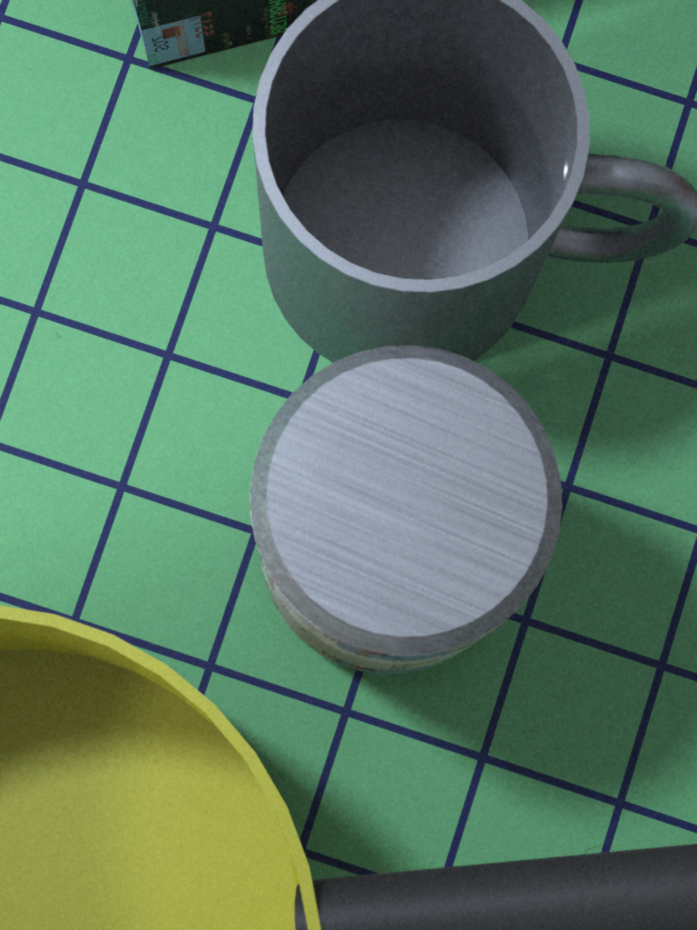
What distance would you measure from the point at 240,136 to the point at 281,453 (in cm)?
15.9

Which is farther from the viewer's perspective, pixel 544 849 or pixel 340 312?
pixel 544 849

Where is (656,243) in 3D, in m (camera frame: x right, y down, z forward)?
(0.084, -0.060, 0.522)

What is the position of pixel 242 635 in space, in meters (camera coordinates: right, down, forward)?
(-0.031, 0.049, 0.552)

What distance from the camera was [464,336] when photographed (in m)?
0.518

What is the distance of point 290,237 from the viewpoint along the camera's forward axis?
465 millimetres

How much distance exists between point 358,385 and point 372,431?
0.012 meters

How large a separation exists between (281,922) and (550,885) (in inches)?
4.69

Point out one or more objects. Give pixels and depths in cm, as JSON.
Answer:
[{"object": "can", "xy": [403, 507], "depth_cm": 44.7}]

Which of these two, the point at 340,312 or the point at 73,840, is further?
the point at 73,840

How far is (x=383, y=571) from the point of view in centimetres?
44.5

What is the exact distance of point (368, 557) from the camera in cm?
44.5

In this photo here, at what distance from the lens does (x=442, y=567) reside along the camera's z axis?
17.53 inches

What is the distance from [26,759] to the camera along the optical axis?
541 mm

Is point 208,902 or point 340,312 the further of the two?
point 208,902

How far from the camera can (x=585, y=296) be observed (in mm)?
569

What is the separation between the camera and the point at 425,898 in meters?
0.445

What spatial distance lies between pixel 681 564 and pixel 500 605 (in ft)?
0.421
